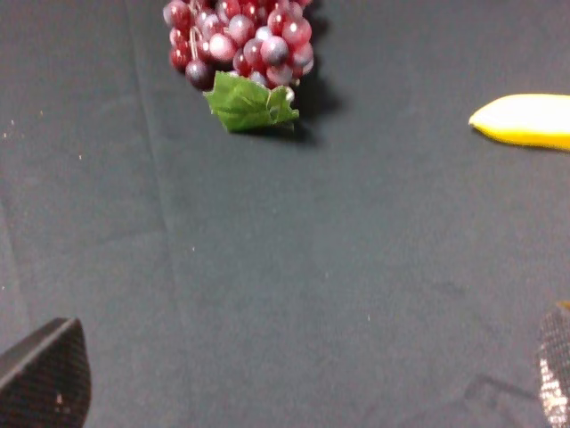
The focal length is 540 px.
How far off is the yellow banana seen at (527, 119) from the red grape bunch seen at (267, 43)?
7.7 inches
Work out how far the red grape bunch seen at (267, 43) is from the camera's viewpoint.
14.0 inches
